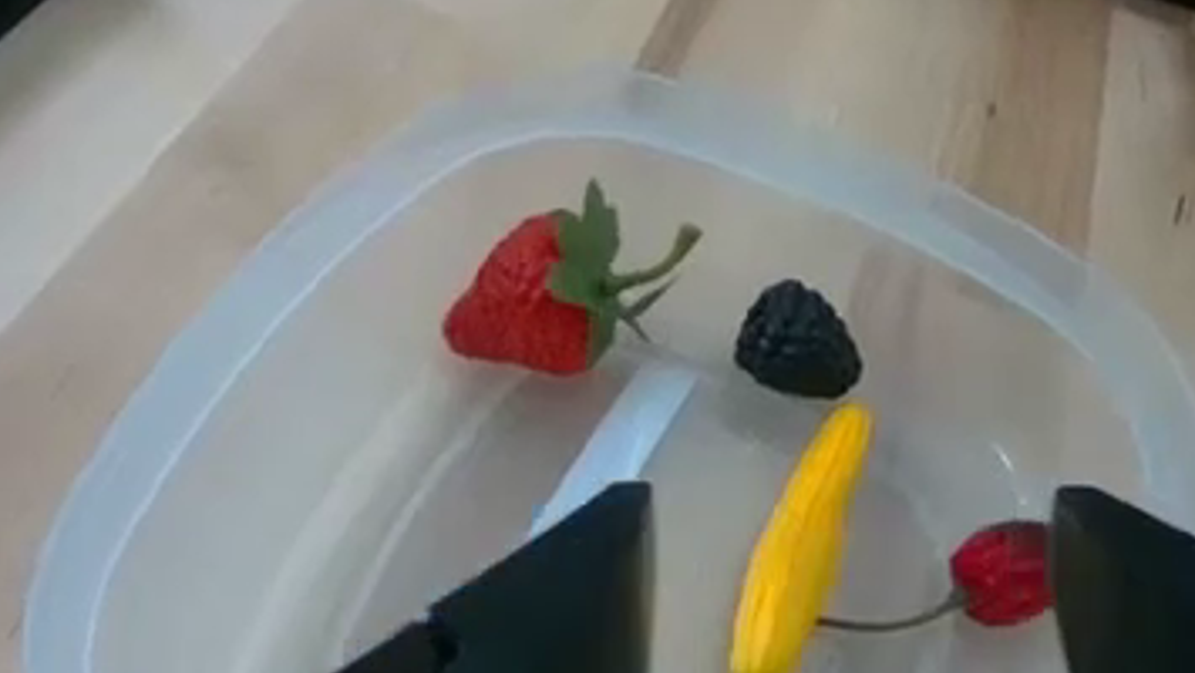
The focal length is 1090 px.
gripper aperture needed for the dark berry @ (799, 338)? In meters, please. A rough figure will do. Probably around 0.03 m.
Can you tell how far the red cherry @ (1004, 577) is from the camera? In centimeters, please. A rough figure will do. Its depth is about 20 cm.
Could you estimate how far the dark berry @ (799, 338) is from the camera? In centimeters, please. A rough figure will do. The dark berry @ (799, 338) sits about 22 cm away.
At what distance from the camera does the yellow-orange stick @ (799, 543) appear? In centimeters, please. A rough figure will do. Depth: 20 cm.
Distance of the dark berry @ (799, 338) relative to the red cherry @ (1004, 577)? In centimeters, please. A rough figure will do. I'd say 6 cm.
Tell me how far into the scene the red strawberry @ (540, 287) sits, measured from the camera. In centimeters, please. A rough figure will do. Approximately 20 cm.
